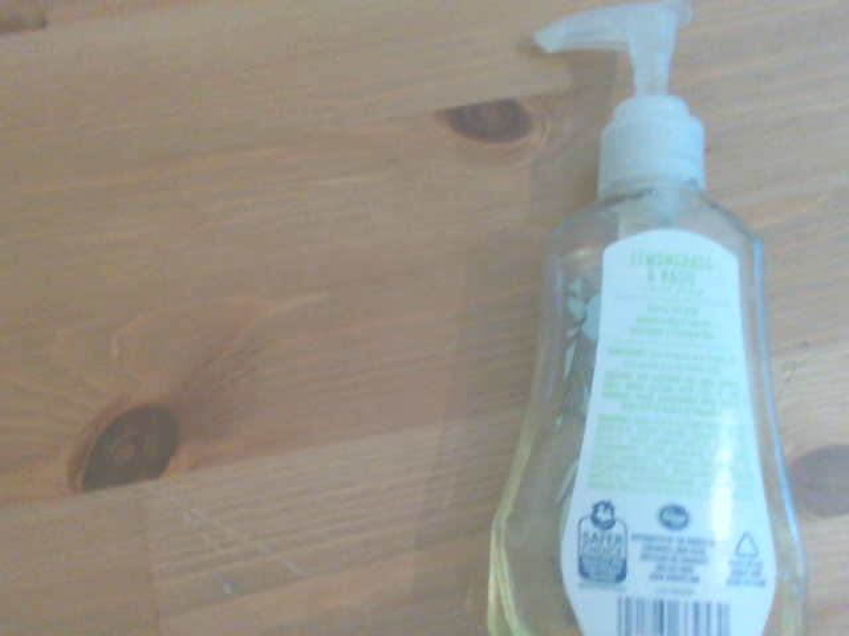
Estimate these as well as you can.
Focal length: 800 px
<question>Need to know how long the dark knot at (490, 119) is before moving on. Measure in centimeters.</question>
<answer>Somewhere around 2.4 centimeters.</answer>
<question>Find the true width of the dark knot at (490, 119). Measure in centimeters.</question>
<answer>About 1.3 centimeters, judging by the image.</answer>
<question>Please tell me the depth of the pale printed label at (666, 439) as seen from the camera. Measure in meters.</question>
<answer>Roughly 0.176 meters from the viewpoint.</answer>
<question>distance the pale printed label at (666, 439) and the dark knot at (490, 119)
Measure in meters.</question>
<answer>Approximately 0.114 meters.</answer>
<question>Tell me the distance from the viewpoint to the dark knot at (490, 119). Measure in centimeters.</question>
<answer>I'd say 24.2 centimeters.</answer>
